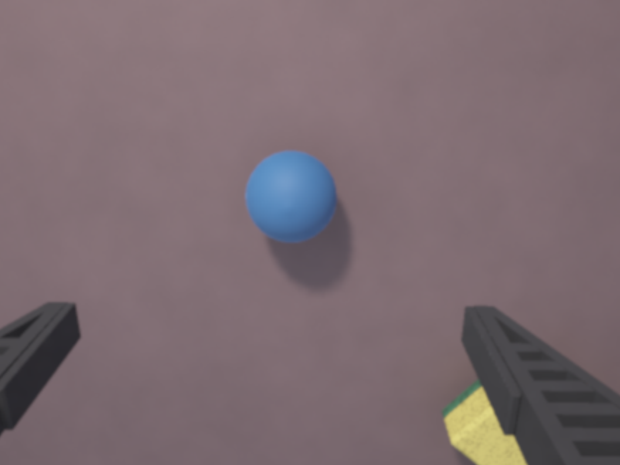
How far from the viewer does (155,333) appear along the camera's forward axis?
0.960 feet

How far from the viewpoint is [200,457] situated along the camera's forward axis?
317 millimetres

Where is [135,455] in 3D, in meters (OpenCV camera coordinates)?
(-0.099, 0.127, 0.318)

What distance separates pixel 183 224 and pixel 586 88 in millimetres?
193

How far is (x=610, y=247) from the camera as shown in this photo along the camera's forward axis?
270 mm

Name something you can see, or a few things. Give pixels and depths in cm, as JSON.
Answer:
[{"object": "ball", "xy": [291, 196], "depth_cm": 22.7}]

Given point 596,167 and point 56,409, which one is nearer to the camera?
point 596,167

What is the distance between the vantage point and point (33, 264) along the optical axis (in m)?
0.283

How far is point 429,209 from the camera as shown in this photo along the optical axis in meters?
0.267

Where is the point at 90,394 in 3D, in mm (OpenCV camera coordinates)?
(-120, 89, 306)

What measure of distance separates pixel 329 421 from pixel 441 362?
2.73 inches

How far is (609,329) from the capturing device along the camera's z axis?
0.283m

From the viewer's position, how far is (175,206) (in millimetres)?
271

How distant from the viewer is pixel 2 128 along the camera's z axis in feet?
0.858

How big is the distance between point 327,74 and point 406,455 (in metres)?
0.209

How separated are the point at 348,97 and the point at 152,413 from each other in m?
0.199
